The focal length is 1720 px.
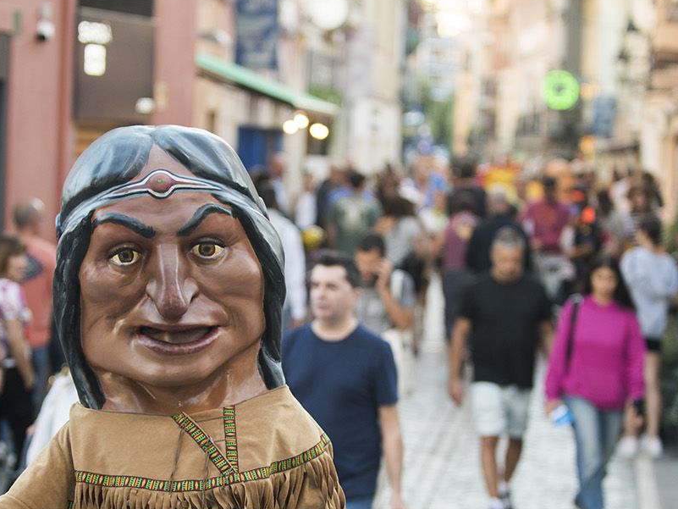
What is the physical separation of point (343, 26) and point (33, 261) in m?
22.1

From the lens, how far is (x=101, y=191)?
4.25 m

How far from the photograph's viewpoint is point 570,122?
50674mm

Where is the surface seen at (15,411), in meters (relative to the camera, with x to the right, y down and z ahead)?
(-1.95, 0.94, 10.28)

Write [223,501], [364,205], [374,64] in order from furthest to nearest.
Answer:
[374,64] → [364,205] → [223,501]

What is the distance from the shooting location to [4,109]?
1336 cm

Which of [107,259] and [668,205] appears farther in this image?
[668,205]

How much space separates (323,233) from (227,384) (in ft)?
45.6

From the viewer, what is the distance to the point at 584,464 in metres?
10.4

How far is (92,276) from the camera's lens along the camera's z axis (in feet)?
13.8

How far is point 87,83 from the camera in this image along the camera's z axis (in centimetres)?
1491

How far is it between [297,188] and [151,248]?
88.2ft

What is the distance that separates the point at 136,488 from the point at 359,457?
11.0 feet

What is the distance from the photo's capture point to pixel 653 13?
1170 inches

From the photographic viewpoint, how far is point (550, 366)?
10.6 metres

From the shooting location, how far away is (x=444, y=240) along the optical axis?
17264 millimetres

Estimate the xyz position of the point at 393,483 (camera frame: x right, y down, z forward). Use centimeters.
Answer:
(23, 96, 719)

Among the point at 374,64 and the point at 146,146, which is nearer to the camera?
the point at 146,146

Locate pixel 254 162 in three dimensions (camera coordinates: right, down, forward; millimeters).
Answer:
(-1331, -1448, 27122)

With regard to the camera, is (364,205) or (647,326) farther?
(364,205)

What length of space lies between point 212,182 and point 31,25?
995 centimetres

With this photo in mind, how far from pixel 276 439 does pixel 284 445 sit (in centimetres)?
3

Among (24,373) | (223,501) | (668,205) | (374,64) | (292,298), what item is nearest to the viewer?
(223,501)
